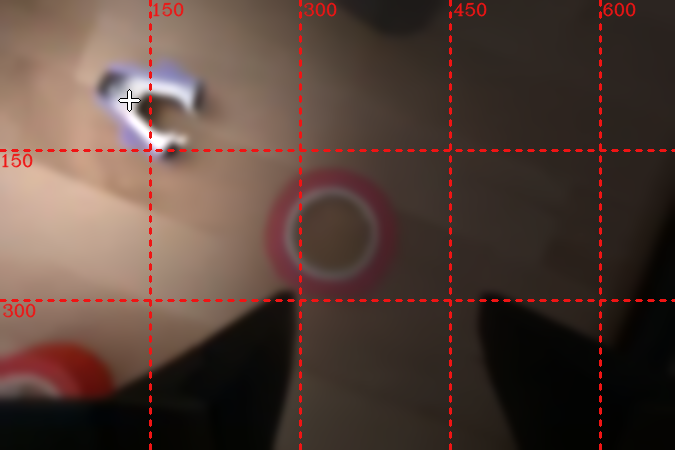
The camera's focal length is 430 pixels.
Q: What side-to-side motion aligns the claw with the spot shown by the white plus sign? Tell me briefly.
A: It's 117 mm left.
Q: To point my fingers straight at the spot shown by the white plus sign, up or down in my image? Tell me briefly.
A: Move the hand up.
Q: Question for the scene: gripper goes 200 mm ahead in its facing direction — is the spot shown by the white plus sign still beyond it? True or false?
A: false
